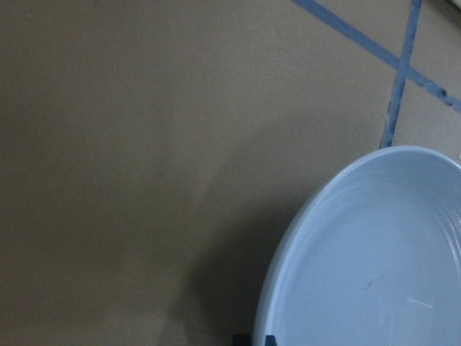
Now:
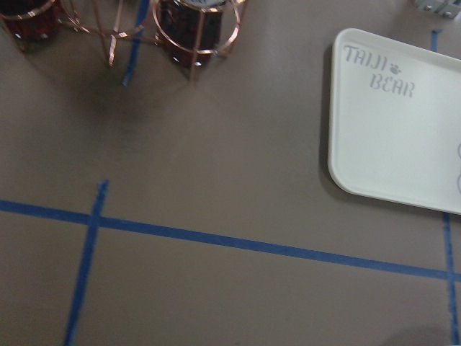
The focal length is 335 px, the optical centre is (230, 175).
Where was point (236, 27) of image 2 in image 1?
out of view
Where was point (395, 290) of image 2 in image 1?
[317, 52]
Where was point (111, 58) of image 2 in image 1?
out of view
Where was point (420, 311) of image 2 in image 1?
[349, 99]
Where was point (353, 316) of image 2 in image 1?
[233, 67]
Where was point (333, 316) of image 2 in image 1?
[195, 53]
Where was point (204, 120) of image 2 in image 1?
out of view
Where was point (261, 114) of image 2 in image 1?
out of view
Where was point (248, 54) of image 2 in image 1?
out of view
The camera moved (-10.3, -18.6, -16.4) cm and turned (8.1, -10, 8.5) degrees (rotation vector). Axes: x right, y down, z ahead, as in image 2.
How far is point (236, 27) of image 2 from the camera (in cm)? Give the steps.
In image 1: out of view, so can't triangulate
Depth by eye ≈ 41.6 cm
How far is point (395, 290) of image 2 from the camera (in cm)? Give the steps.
In image 1: (317, 52)
Lens distortion: small
With the camera's turn undone = (317, 52) rotated by (-8.1, 10, -8.5) degrees = (361, 82)
Disparity in y = 82 − 290 = -208 px
Pixels from centre = 82 − 175 = -93 px
Depth = (focal length × move down − pixels from centre × move ahead) / disparity = (335 × (-18.6) − (-93) × (-16.4)) / (-208) = (-6231 − 1525.2) / (-208) = -7756.2 / (-208) = 37.3 cm
